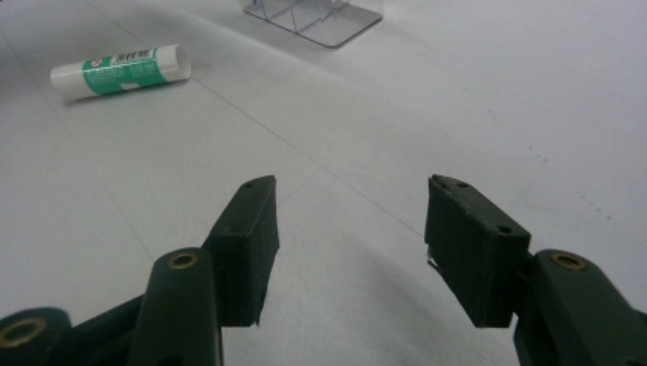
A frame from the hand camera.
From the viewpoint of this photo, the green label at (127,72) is 24cm away.
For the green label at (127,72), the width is 2cm.
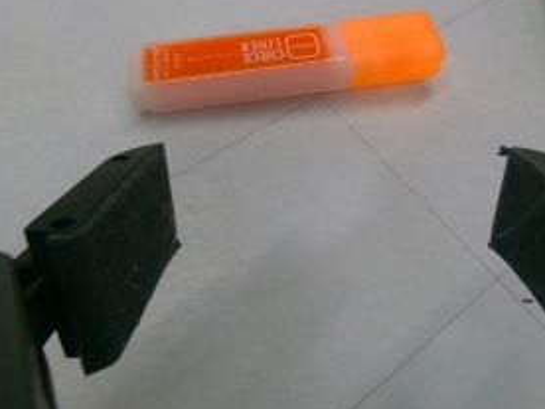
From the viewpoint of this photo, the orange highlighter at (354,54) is 15cm away.
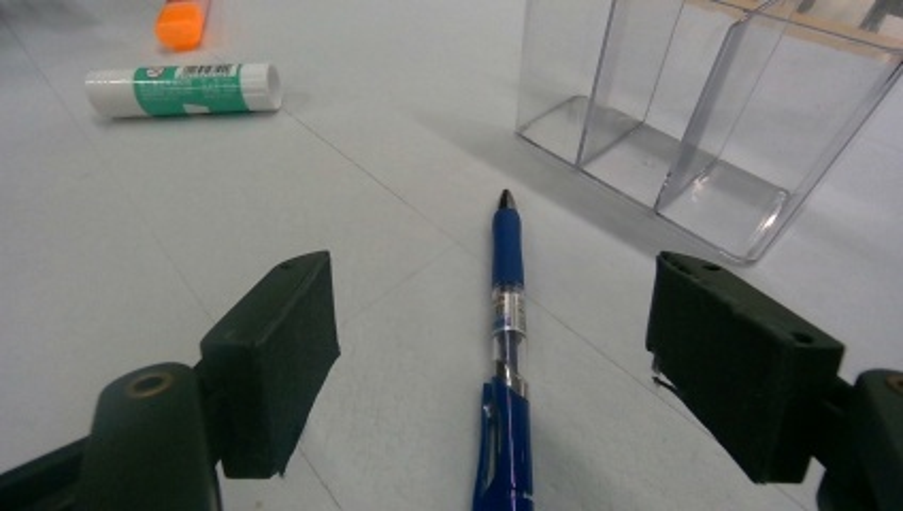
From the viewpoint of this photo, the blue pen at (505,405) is 14cm away.
